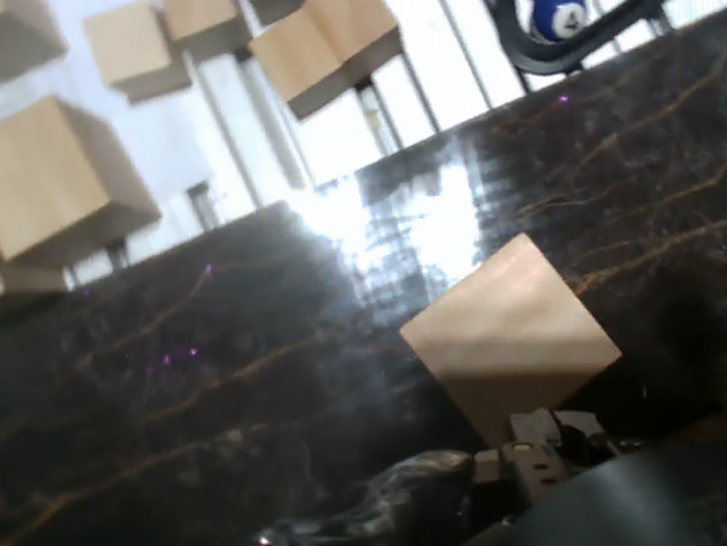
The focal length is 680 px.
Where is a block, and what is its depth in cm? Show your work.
Location: (44, 169)
Edges: (15, 115), (90, 253)
Size in pixels = sqrt((90 - 15)^2 + (253 - 115)^2) = 157 px
Actual size: about 6.5 cm
Distance = focal length * actual size / size in pixels = 680 * 6.5 / 157 = 28.2 cm
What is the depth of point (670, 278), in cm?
31.2
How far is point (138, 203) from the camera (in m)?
0.294
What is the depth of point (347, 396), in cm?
30.9
